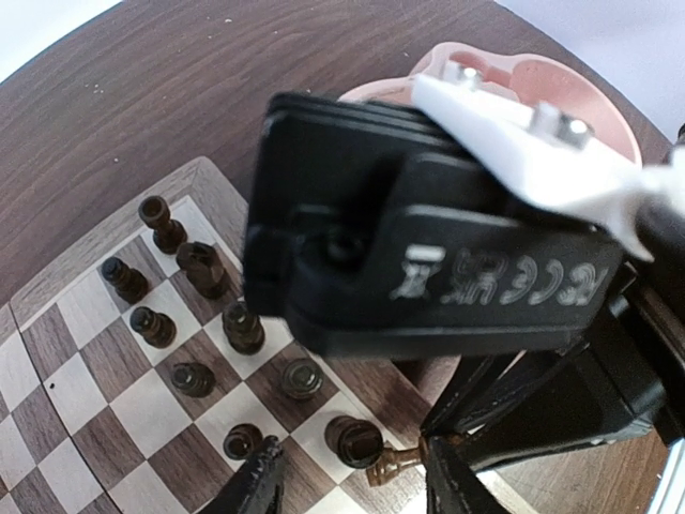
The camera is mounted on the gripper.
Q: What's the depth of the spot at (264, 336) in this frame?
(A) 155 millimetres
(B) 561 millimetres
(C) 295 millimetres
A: (A) 155 millimetres
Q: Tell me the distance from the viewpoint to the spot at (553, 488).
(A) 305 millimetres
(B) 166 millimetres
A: (B) 166 millimetres
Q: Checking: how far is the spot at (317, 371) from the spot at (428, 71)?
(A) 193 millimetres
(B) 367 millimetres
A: (A) 193 millimetres
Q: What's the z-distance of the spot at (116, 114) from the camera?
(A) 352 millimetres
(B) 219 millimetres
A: (B) 219 millimetres
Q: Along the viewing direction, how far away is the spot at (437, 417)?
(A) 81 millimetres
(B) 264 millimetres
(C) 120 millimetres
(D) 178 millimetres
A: (C) 120 millimetres
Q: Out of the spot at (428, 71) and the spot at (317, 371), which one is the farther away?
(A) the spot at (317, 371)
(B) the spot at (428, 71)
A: (B) the spot at (428, 71)
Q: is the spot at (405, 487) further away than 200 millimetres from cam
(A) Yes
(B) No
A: (B) No
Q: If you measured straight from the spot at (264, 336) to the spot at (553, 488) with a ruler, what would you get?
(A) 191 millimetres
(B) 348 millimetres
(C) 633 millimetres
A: (A) 191 millimetres
